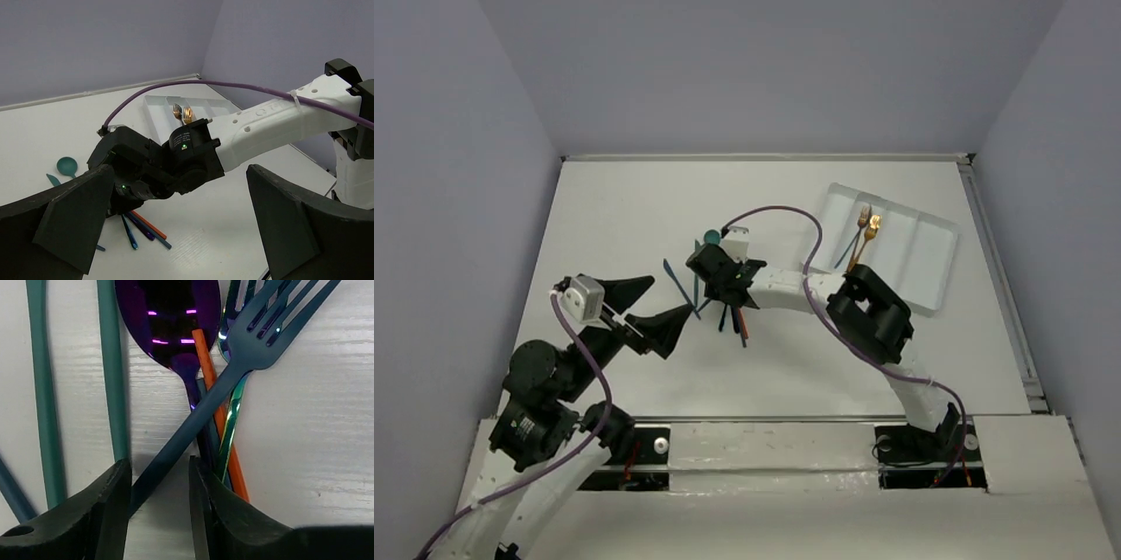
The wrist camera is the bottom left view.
Q1. Under 10 cm from my fingertips to the purple spoon at [167, 296]?
A1. yes

